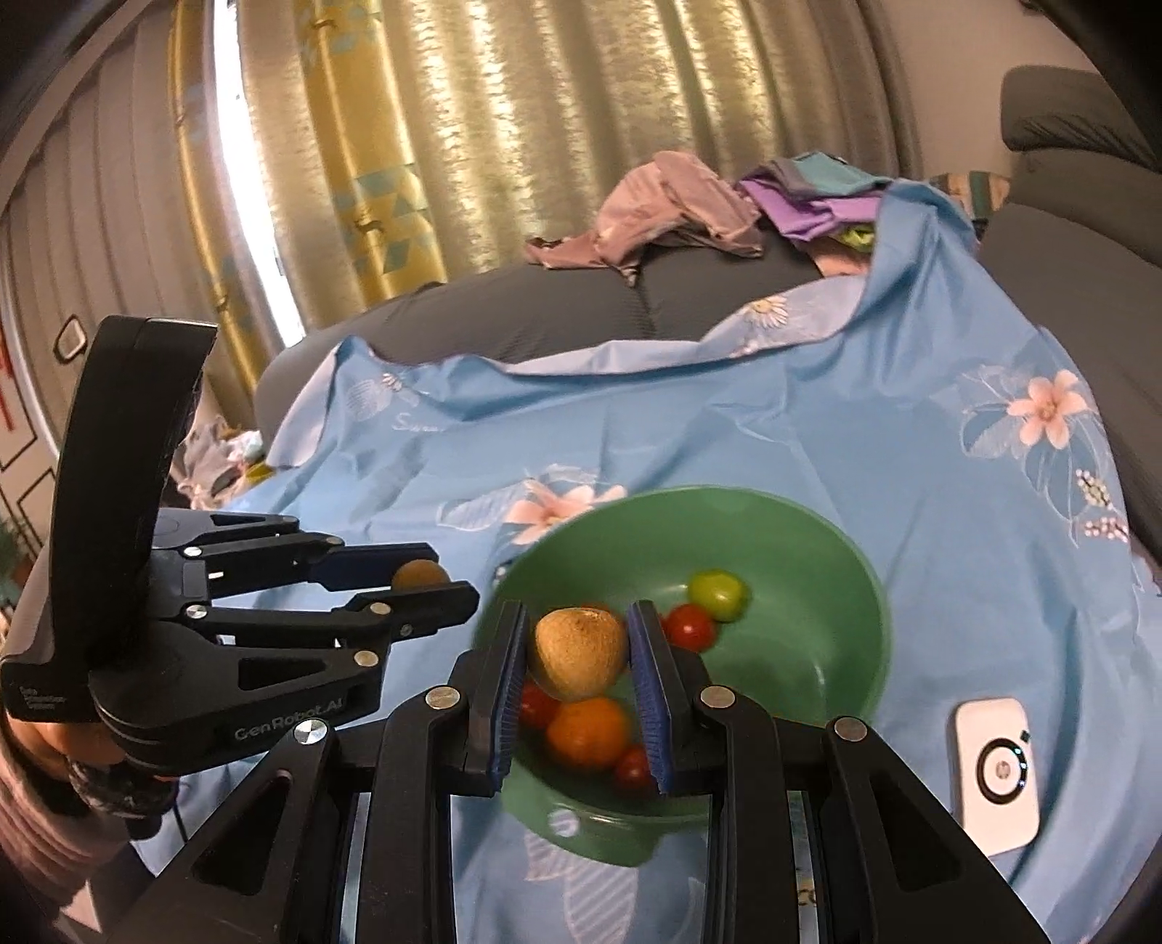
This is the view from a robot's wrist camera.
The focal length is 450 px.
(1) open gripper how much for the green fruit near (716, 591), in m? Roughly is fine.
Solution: ~0.03 m
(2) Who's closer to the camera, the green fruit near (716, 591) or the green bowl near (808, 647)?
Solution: the green bowl
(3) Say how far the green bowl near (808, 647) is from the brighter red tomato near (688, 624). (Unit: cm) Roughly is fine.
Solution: ~7 cm
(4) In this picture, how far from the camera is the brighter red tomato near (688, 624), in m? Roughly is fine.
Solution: ~0.25 m
